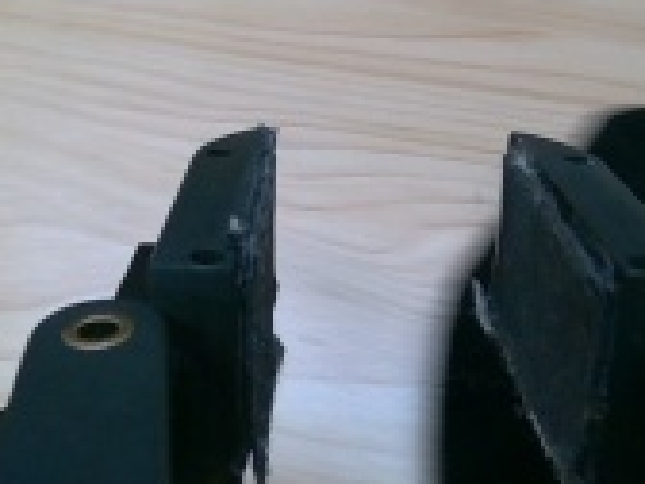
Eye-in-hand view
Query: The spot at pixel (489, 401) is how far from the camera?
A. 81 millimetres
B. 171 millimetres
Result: B
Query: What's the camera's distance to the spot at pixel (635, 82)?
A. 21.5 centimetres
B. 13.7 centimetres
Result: A
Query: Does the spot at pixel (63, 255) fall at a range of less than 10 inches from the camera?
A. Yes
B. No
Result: A
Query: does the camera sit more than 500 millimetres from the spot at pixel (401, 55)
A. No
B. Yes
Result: A
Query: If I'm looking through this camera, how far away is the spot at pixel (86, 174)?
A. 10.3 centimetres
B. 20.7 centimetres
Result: B
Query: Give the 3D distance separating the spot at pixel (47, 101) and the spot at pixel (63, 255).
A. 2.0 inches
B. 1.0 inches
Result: A
